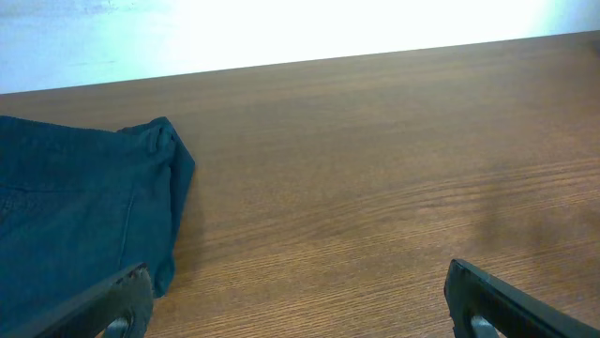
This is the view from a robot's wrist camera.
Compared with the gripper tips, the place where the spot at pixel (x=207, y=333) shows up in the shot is lower.
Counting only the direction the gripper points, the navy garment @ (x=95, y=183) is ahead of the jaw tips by 18.4 centimetres.
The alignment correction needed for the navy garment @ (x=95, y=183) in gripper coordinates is 19.8 centimetres to the left and 6.8 centimetres down.
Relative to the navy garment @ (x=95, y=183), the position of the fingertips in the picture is lower.
